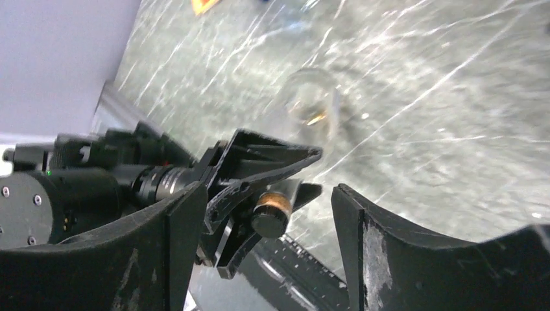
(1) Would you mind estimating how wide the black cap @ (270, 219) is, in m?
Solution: 0.027 meters
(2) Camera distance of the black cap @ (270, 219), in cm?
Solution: 21.3 centimeters
